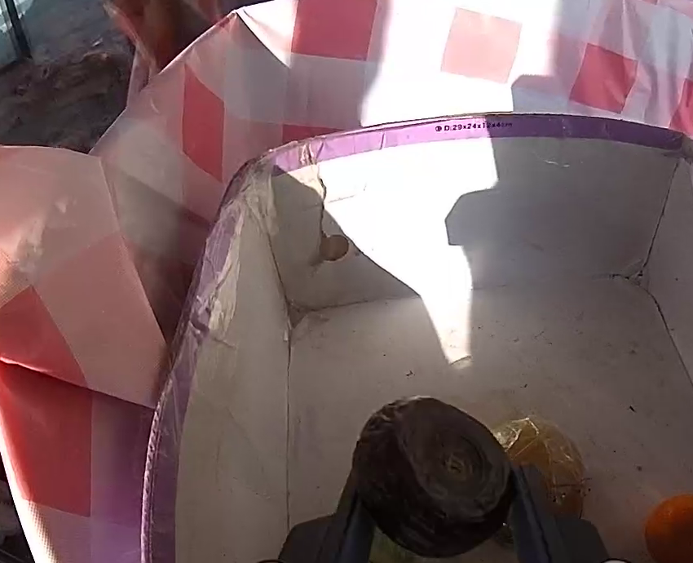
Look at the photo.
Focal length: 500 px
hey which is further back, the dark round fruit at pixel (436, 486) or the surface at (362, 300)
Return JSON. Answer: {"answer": "surface at (362, 300)"}
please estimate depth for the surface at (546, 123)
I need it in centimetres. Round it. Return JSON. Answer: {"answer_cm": 24}
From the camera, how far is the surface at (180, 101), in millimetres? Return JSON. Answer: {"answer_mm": 240}
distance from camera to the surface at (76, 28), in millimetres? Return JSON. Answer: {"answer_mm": 1558}
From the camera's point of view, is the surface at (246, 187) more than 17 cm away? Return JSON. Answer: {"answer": true}
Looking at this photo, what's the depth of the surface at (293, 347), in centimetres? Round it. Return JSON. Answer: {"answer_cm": 31}
